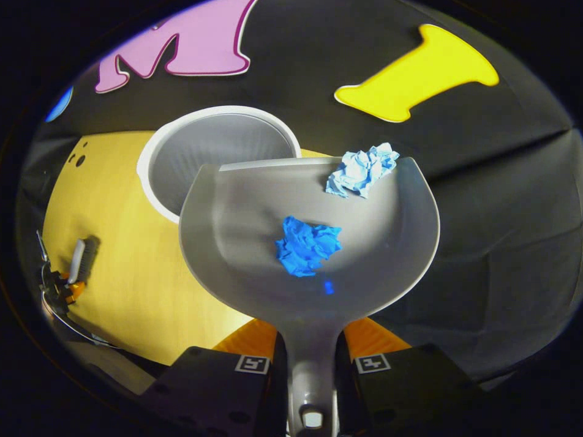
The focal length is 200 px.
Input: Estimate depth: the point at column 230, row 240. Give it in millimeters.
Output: 163
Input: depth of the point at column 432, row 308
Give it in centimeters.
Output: 52.0
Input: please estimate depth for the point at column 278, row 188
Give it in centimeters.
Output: 17.6
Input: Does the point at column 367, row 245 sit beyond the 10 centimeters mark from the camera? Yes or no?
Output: yes
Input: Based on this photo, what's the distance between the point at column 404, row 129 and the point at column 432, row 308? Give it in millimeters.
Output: 696
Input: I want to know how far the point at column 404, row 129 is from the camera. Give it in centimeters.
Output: 34.0
